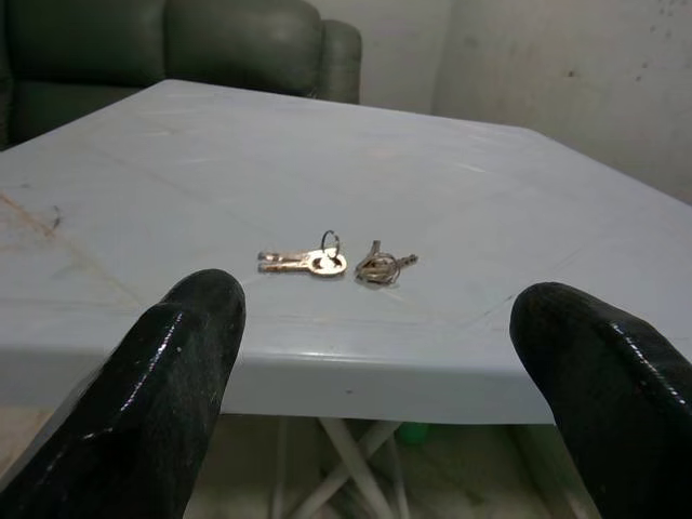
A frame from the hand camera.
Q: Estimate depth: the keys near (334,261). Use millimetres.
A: Roughly 294 mm from the viewpoint.
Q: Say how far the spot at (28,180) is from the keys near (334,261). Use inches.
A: About 10.8 in, straight-line.
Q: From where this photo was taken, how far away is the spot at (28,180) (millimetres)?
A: Estimated at 362 mm.
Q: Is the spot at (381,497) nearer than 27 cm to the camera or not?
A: nope
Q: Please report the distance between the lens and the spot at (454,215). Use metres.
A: The camera is 0.416 m from the spot at (454,215).
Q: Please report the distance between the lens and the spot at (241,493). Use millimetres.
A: I'd estimate 852 mm.
